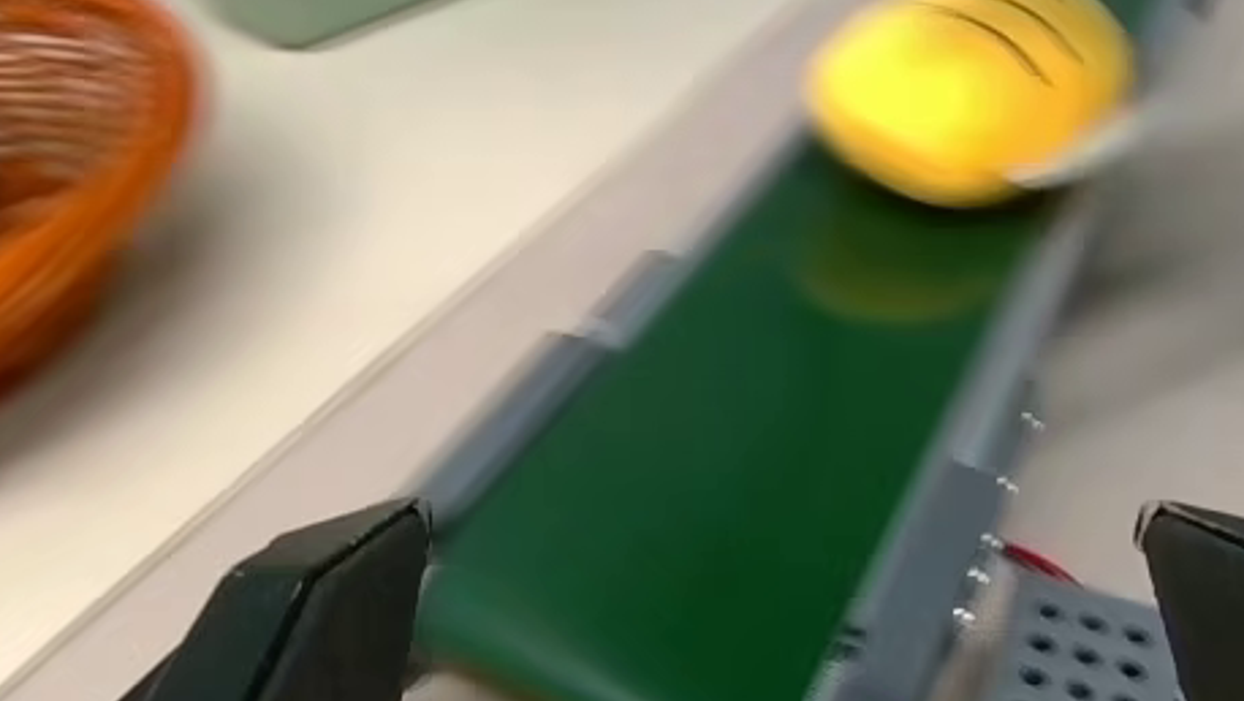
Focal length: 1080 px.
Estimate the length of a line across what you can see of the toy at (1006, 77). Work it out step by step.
Real size: about 9.4 cm
Endpoints: (821, 133), (1131, 41)
Apparent size = sqrt((1131 - 821)^2 + (133 - 41)^2) = 323 px
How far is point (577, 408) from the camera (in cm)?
24.4
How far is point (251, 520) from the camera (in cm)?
30.9
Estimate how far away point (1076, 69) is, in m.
0.29
